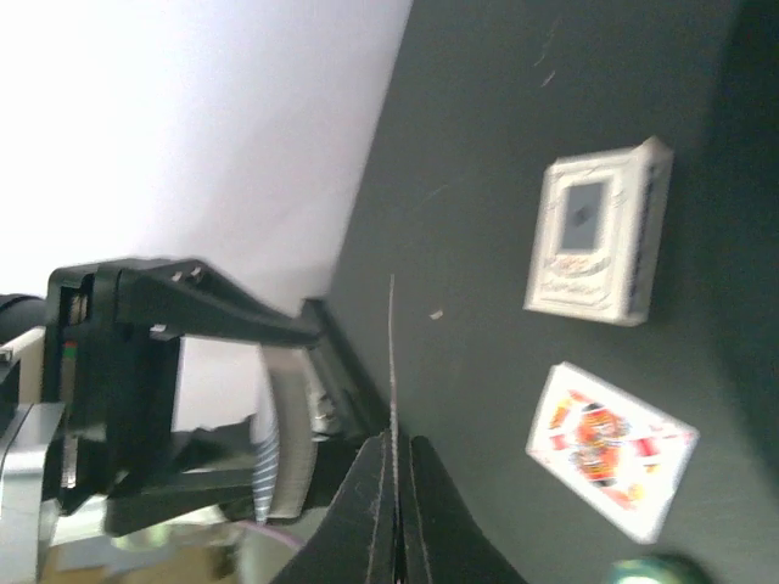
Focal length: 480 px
The estimated width of the thin card at x=621, y=453 is 8.9 cm.
